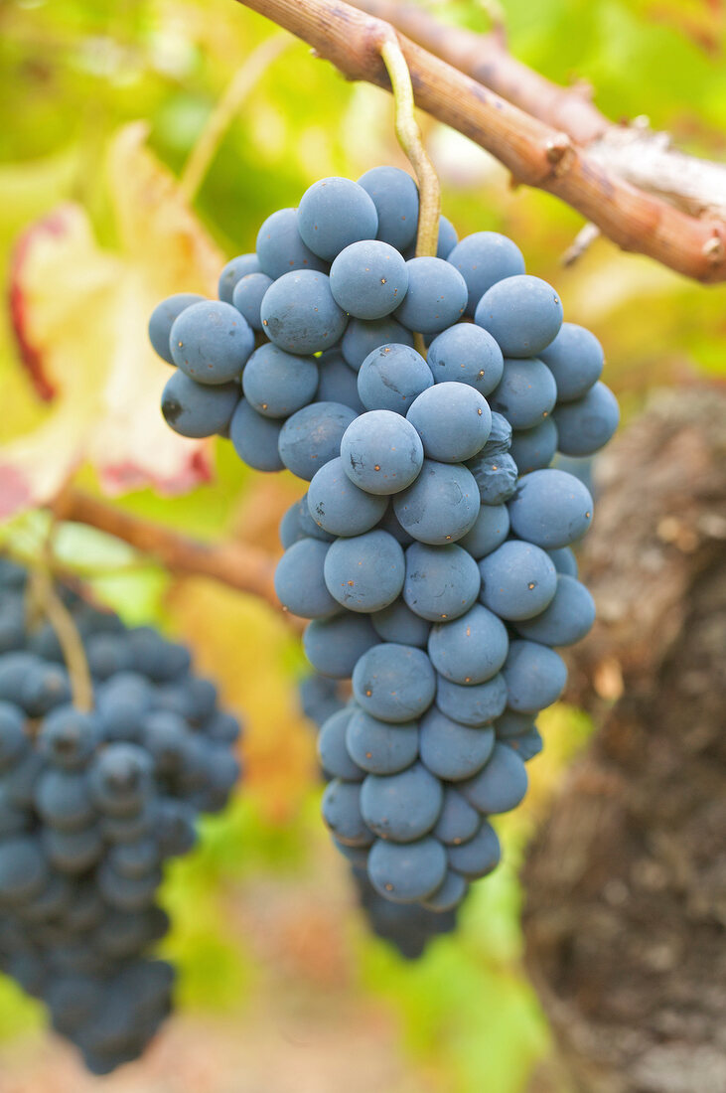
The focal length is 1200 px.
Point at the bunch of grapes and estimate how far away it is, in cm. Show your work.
Position in the image: (406, 501)
Edges: (352, 184), (461, 899)
Size in pixels = sqrt((461 - 352)^2 + (899 - 184)^2) = 723 px
Real size: about 13.5 cm
Depth = focal length * real size / size in pixels = 1200 * 13.5 / 723 = 22.4 cm
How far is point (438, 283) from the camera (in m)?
0.215
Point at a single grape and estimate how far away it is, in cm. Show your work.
Position in the image: (520, 315)
Edges: (480, 301), (559, 328)
Size in pixels = sqrt((559 - 480)^2 + (328 - 301)^2) = 83 px
Real size: about 1.5 cm
Depth = focal length * real size / size in pixels = 1200 * 1.5 / 83 = 21.7 cm
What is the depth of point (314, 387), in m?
0.226
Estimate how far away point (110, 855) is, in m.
0.307
